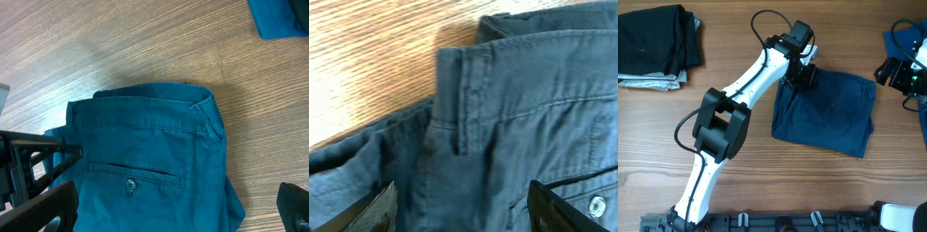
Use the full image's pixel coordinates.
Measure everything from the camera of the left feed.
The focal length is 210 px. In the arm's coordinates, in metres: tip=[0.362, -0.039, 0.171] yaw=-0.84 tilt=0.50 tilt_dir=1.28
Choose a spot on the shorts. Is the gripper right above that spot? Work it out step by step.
Shorts: at (152, 154)
Spot straight below the gripper: (219, 145)
Gap right in the image: about -0.082 m
Gap up in the image: about -0.015 m
Image right, in the arm's axes = (cos(yaw), sin(yaw)) = (cos(-0.84), sin(-0.84)) = (0.667, -0.745)
Image up, in the arm's axes = (-sin(yaw), cos(yaw)) = (0.745, 0.667)
Move = gap right * image right + gap up * image up = -0.082 * (0.667, -0.745) + (-0.015) * (0.745, 0.667) = (-0.066, 0.051) m
New position = tip + move = (0.362, -0.039) + (-0.066, 0.051) = (0.296, 0.012) m
Length of the move = sqrt((-0.066)^2 + 0.051^2) = 0.083 m
Lined up (within 0.02 m)? 0.083 >= 0.02, so no
